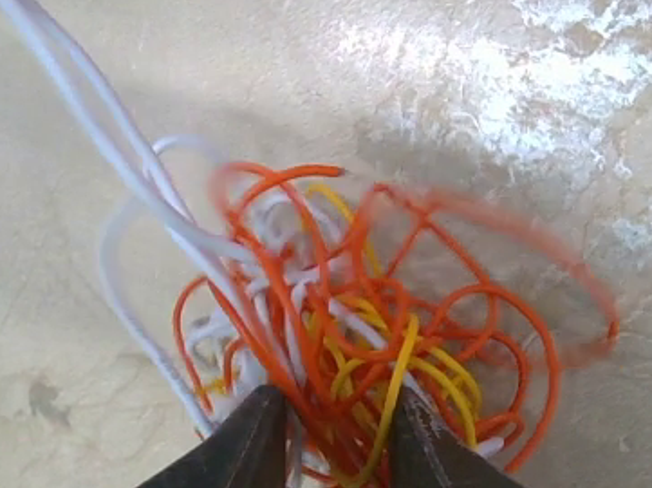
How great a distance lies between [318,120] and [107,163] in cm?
7.9

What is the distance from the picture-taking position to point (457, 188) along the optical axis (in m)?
0.17

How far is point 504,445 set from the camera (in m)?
0.17

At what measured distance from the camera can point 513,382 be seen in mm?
167

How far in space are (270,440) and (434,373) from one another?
0.06m

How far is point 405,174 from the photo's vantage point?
181 millimetres

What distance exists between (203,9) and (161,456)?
0.449ft

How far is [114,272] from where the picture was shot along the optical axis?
0.764 feet

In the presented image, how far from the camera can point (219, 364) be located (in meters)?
0.21

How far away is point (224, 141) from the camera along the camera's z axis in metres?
0.21

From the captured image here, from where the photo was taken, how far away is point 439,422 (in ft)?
0.38

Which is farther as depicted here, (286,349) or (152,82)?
(152,82)

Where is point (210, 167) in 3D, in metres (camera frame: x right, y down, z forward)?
(-0.034, -0.022, 0.212)

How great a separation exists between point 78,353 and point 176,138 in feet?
0.27

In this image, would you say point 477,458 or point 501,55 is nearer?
point 477,458

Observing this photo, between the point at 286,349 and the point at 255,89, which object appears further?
the point at 255,89

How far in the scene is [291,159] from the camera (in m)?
0.20

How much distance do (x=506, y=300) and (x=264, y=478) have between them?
0.09 metres

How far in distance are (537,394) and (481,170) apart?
2.16 inches

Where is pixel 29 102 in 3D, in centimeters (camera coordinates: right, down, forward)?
(-10.2, -4.8, 25.2)

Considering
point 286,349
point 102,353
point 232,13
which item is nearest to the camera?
point 286,349

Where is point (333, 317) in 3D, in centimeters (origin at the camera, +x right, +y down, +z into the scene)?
(0.2, 1.6, 15.7)

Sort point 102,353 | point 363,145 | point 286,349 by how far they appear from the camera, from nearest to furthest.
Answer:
point 286,349
point 363,145
point 102,353
